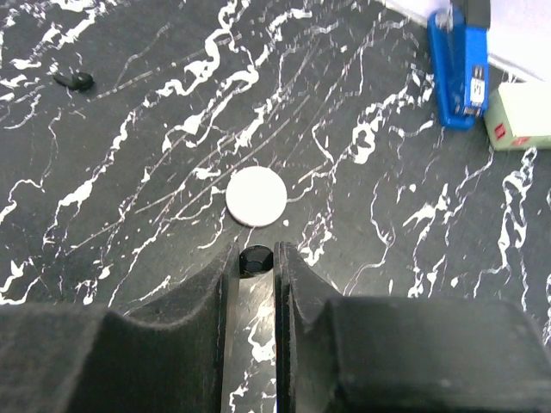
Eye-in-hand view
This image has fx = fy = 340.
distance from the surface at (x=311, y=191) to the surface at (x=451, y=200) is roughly 0.136 meters
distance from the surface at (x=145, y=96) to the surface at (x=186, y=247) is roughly 0.145 meters
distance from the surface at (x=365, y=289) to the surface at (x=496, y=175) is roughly 0.184 meters
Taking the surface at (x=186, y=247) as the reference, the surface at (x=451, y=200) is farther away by 0.047 meters.
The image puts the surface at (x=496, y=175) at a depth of 0.333 meters.
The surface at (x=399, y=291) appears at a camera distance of 0.283 meters.
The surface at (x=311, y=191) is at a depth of 0.300 meters.
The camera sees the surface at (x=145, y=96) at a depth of 0.305 meters.
